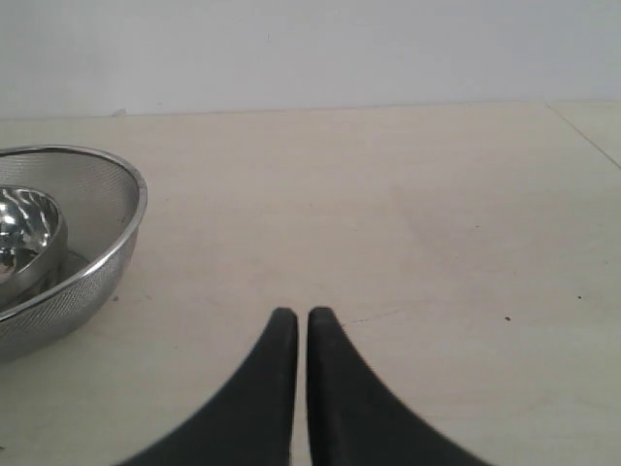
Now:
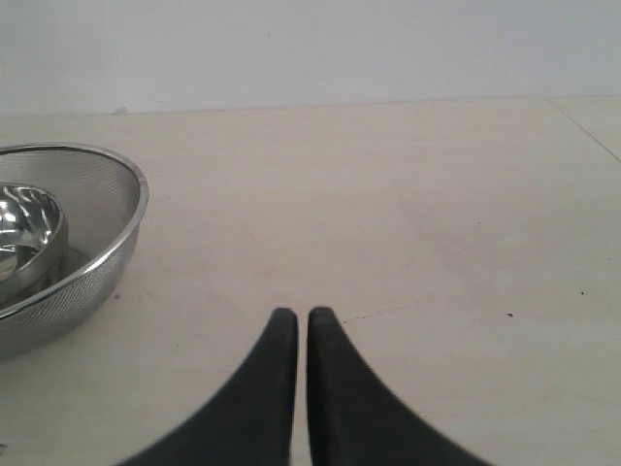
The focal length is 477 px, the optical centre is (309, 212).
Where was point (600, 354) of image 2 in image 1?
[597, 358]
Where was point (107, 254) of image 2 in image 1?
[106, 257]
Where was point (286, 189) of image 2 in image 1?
[285, 192]
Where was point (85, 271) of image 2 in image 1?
[85, 273]
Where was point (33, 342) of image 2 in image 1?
[32, 344]
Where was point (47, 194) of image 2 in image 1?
[46, 197]
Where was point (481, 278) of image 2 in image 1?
[479, 281]
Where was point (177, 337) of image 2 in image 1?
[175, 340]
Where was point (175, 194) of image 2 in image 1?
[174, 197]
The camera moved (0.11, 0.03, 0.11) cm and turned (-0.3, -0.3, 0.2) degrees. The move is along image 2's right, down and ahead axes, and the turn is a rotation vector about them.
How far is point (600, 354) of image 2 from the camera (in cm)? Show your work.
In image 1: (597, 358)
Lens distortion: small
Without the rotation = (597, 358) rotated by (0.3, 0.3, -0.2) degrees = (600, 355)
Disparity in y = 355 − 354 = 1 px, too small to triangulate
Depth ≈ 30.4 cm
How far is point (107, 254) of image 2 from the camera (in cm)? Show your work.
In image 1: (106, 257)
Lens distortion: small
Without the rotation = (106, 257) rotated by (0.3, 0.3, -0.2) degrees = (109, 255)
Disparity in x = 109 − 107 = 2 px, too small to triangulate
Depth ≈ 27.6 cm
